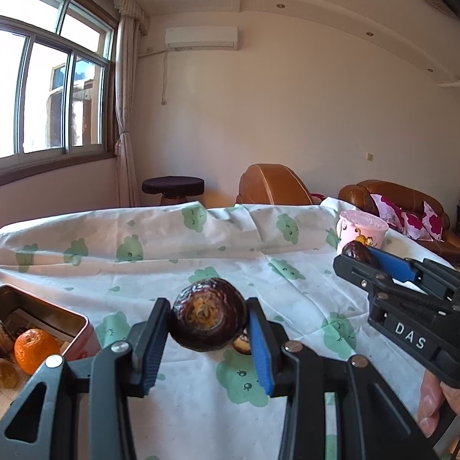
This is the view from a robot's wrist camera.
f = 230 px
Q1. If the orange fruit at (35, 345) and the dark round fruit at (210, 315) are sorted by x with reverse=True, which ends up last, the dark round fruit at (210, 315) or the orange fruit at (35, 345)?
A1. The orange fruit.

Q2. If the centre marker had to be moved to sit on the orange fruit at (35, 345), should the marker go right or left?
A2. Left.

